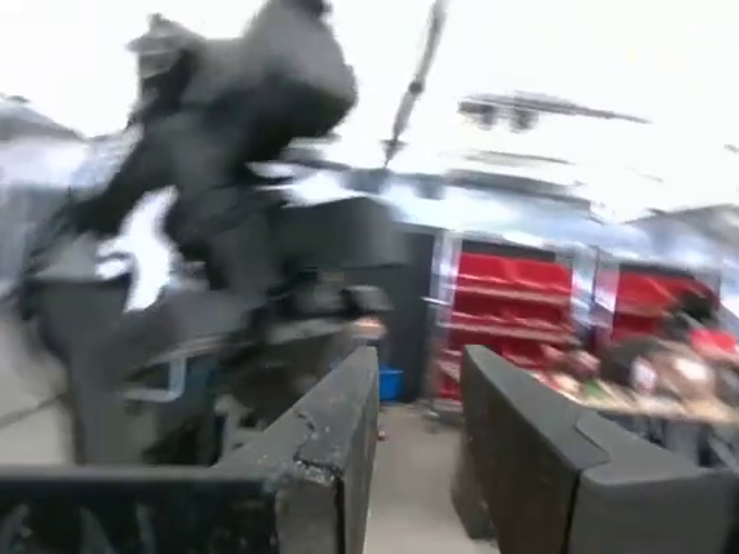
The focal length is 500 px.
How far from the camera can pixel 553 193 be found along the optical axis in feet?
14.73

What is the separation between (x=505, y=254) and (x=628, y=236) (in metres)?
1.13

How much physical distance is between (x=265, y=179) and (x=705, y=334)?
4.33 metres

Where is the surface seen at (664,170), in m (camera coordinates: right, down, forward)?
(2.367, -0.860, 3.979)

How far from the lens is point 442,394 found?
4060 mm

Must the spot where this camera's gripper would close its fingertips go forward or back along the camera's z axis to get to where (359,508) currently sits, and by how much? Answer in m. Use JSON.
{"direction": "back", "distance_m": 0.034}

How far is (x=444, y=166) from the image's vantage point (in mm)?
4500

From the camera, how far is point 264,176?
0.26 meters

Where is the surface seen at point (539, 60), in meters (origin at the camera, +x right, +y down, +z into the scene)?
(1.109, -1.411, 3.240)

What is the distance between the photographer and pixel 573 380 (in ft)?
9.71

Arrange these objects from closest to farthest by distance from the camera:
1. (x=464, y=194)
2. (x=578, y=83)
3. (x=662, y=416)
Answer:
(x=662, y=416) → (x=578, y=83) → (x=464, y=194)

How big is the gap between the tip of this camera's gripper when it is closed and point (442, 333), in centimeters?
406.2

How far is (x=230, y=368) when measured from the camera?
0.742 feet

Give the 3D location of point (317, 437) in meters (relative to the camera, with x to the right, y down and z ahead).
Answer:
(-0.007, 0.021, 0.065)

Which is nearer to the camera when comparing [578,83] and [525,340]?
[578,83]

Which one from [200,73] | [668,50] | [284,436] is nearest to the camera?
[284,436]

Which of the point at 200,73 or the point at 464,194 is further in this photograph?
the point at 464,194

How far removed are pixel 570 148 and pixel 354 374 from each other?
170.34 inches

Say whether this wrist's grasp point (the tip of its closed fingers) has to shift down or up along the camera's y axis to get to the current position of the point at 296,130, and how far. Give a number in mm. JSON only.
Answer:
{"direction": "up", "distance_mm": 89}

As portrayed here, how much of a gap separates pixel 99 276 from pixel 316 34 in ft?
0.97

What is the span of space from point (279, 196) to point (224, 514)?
0.762 feet

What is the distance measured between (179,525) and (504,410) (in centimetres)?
5.6

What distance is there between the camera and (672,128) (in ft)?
11.60

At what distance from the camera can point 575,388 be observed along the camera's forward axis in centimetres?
285.0

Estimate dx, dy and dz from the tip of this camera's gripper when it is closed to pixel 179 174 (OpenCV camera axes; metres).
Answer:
(-0.108, -0.072, 0.147)

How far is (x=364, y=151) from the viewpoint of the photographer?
4398mm

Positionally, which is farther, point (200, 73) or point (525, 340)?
point (525, 340)
